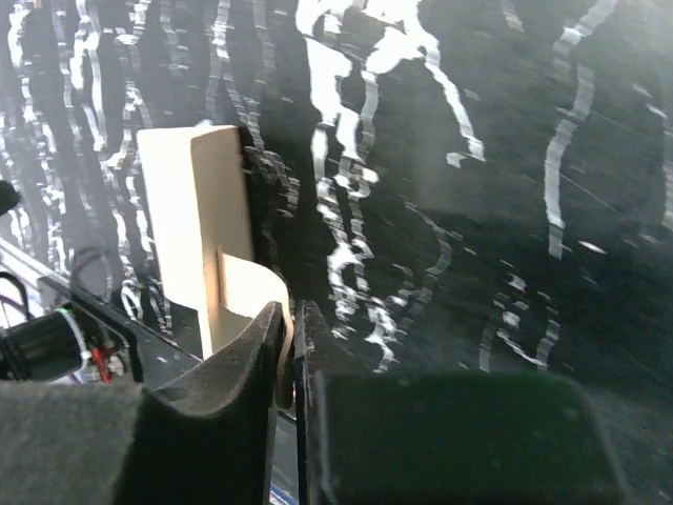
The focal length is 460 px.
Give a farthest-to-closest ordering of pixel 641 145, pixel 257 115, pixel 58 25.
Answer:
1. pixel 58 25
2. pixel 257 115
3. pixel 641 145

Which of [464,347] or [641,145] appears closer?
[641,145]

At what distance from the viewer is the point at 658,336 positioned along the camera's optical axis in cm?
13.4

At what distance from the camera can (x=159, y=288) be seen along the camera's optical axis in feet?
1.03

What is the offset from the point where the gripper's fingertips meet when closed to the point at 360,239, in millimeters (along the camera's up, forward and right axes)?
(25, 42, 26)

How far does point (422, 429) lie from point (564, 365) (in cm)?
14.1

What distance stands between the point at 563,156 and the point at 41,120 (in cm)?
39.1

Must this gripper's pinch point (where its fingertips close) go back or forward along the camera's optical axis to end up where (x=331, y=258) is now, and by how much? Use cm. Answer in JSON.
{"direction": "forward", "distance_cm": 5.5}

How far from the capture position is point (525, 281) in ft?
0.50

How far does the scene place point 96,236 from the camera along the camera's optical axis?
1.175 ft

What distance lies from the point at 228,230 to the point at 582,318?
143mm

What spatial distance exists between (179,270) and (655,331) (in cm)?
17.3

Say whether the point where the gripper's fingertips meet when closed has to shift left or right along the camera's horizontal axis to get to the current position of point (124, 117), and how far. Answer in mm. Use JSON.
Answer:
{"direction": "left", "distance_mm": 117}

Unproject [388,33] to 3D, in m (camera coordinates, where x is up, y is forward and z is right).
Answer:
(0.075, 0.157, 0.018)

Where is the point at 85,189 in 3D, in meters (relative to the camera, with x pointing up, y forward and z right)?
(0.049, 0.344, -0.196)

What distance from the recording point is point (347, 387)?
3.5cm

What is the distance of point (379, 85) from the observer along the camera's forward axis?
16.5cm

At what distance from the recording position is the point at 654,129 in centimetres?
12.1

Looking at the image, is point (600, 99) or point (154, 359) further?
point (154, 359)

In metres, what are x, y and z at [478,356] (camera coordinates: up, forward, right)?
(-0.038, 0.172, 0.053)

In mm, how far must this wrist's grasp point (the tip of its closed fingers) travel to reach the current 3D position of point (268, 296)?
34

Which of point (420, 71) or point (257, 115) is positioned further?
point (257, 115)

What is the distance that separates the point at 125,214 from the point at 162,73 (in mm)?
115

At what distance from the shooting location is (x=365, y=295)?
0.648 ft

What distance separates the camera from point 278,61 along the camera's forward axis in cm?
19.1

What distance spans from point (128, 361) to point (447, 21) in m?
0.36

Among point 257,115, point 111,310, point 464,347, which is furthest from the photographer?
point 111,310
